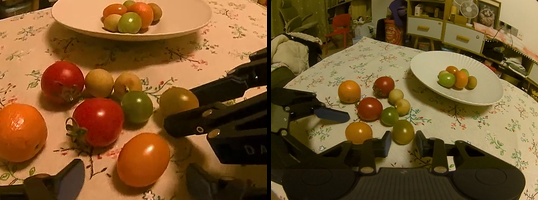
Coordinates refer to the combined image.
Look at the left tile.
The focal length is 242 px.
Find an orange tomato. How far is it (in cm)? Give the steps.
Position in the image: (143, 159)
Edges: (123, 183), (162, 137)
Apparent size = √((162 - 123)² + (183 - 137)²) = 60 px
True size ≈ 3.9 cm
Distance = focal length × true size / apparent size = 242 × 3.9 / 60 = 15.7 cm
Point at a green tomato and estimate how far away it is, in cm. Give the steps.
Position in the image: (137, 106)
Edges: (133, 91), (142, 124)
Apparent size = √((142 - 133)² + (124 - 91)²) = 34 px
True size ≈ 2.7 cm
Distance = focal length × true size / apparent size = 242 × 2.7 / 34 = 19.2 cm
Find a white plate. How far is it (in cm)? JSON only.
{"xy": [78, 12], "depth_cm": 30.8}
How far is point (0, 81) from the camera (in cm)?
23.1
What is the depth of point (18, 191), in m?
0.084
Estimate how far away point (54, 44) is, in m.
0.282
